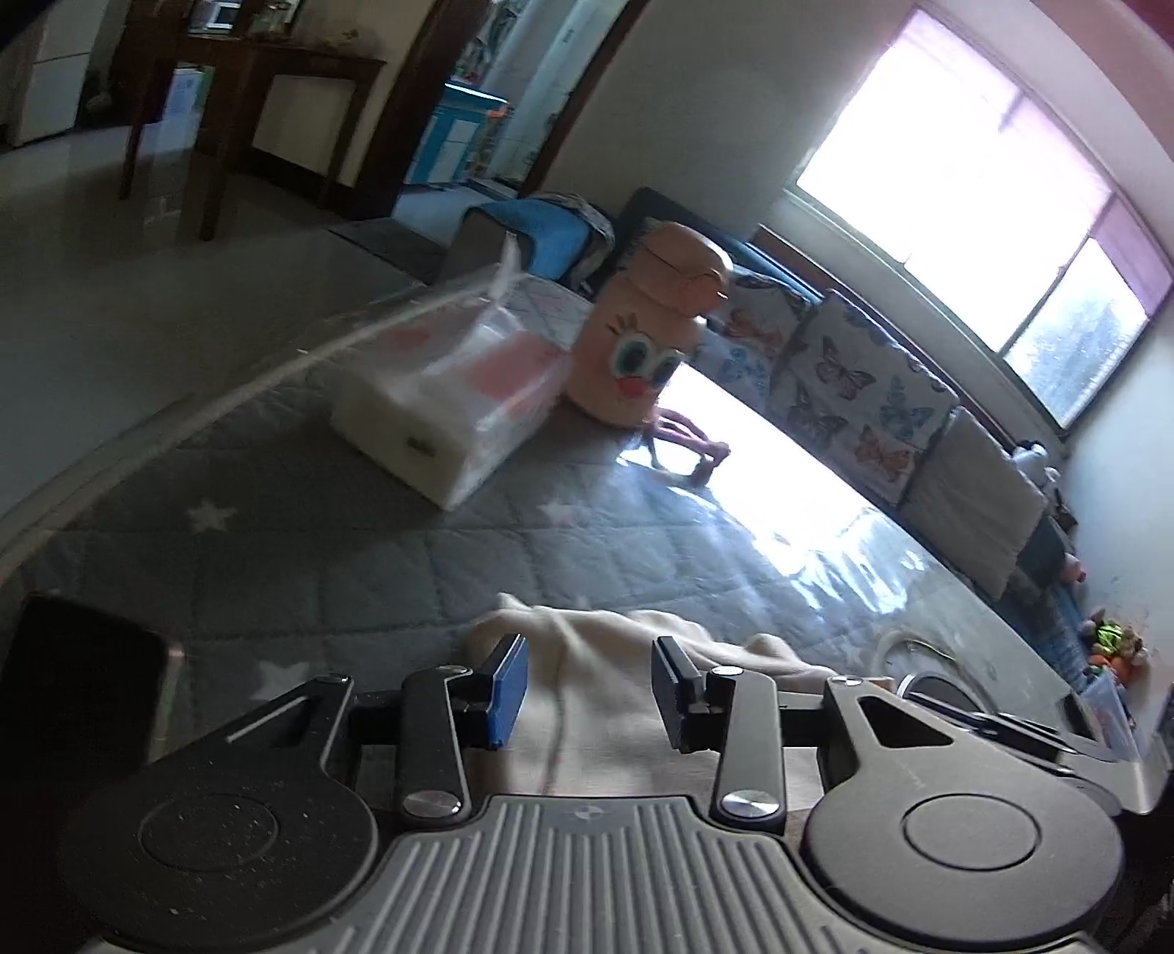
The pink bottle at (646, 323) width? Around 3.1 in across.
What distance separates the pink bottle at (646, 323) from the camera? Roughly 14.0 in.
